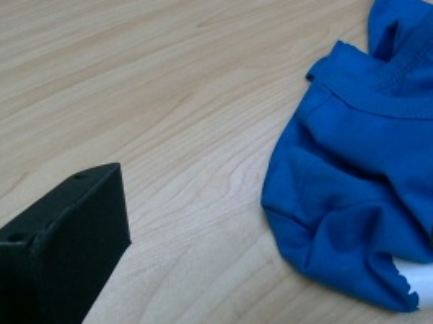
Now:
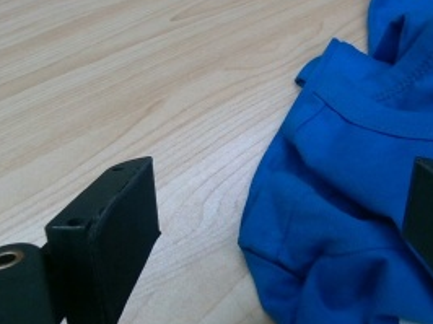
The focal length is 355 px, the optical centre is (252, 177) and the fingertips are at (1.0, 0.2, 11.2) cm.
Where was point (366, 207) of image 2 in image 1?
[366, 170]
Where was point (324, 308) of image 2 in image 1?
[332, 252]
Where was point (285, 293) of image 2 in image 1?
[300, 243]
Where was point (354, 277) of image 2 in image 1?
[356, 226]
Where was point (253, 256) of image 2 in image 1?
[273, 213]
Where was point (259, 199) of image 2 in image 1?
[278, 169]
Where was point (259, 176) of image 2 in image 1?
[277, 153]
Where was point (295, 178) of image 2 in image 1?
[307, 152]
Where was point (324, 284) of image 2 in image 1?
[332, 233]
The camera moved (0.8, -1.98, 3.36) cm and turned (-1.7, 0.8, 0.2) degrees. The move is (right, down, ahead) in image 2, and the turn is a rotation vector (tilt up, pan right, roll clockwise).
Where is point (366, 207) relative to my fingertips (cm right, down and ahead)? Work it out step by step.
Same point in image 1: (366, 170)
Lens distortion: small
Corrected for the turn = (366, 170) rotated by (1.7, -0.8, -0.2) degrees = (361, 159)
Parallax in y = 159 − 207 = -48 px
Pixels from centre = 159 − 177 = -18 px
Depth = (focal length × move down − pixels from centre × move ahead) ÷ parallax = (355 × (-1.98) − (-18) × 3.36) ÷ (-48) = (-702.9 − (-60.48)) ÷ (-48) = -642.42 ÷ (-48) = 13.4 cm
Right of the camera = (x − centre x) × depth ÷ focal length = (366 − 252) × 13.4 ÷ 355 = 4.3 cm
Down from the camera = (y − centre y) × depth ÷ focal length = (207 − 177) × 13.4 ÷ 355 = 1.1 cm
From the fingertips = (right, down, depth) − fingertips = (4.3, 1.1, 13.4) − (1.0, 0.2, 11.2) = (3.3, 0.9, 2.2) cm
Between the fingers? no
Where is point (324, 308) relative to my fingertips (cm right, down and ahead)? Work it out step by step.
Same point in image 1: (332, 252)
Lens distortion: small
Corrected for the turn = (332, 252) rotated by (1.7, -0.8, -0.2) degrees = (327, 241)
Parallax in y = 241 − 308 = -67 px
Pixels from centre = 241 − 177 = 64 px
Depth = (focal length × move down − pixels from centre × move ahead) ÷ parallax = (355 × (-1.98) − 64 × 3.36) ÷ (-67) = (-702.9 − 215.04) ÷ (-67) = -917.94 ÷ (-67) = 13.7 cm
Right of the camera = (x − centre x) × depth ÷ focal length = (324 − 252) × 13.7 ÷ 355 = 2.8 cm
Down from the camera = (y − centre y) × depth ÷ focal length = (308 − 177) × 13.7 ÷ 355 = 5.1 cm
From the fingertips = (right, down, depth) − fingertips = (2.8, 5.1, 13.7) − (1.0, 0.2, 11.2) = (1.8, 4.9, 2.5) cm
Between the fingers? no
